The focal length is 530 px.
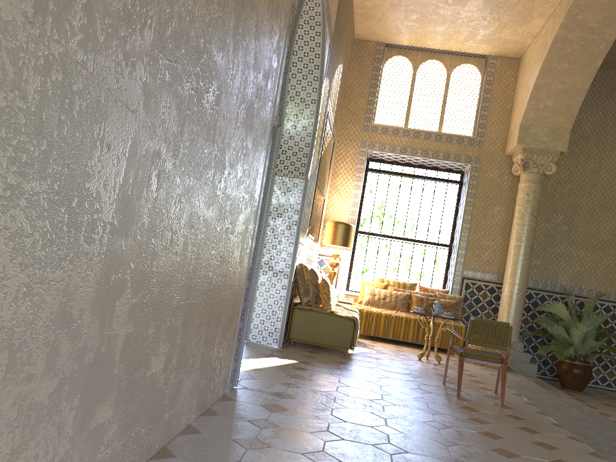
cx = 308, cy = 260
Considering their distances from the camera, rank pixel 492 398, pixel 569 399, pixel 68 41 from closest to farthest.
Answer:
1. pixel 68 41
2. pixel 492 398
3. pixel 569 399

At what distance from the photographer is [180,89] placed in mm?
3280

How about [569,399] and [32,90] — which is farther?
[569,399]

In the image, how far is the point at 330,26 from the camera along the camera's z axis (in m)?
9.52

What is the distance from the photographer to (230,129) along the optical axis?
4.46m

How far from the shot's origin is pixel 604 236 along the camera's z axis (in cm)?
1395

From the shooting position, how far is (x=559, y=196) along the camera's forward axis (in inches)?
555

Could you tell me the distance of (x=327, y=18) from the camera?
8983mm

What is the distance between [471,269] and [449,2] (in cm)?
657

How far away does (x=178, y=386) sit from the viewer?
4199 millimetres

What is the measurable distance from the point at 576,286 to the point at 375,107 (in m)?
7.20

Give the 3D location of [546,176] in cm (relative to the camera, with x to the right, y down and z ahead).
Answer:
(633, -224, 1414)

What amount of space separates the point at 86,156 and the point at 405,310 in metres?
12.0

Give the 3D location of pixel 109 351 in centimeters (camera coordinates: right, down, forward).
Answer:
(-108, 50, 291)

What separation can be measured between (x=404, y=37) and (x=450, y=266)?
6332 mm

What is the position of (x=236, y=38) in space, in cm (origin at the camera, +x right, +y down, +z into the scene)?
(-57, -176, 422)

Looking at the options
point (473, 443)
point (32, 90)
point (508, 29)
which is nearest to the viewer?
point (32, 90)

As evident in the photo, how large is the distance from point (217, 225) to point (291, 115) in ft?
18.8

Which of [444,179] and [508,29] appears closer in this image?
[508,29]

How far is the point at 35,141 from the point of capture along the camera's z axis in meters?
2.00

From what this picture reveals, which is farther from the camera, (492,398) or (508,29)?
(508,29)

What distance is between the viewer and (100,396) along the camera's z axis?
2.88m

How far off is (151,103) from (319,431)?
3475mm
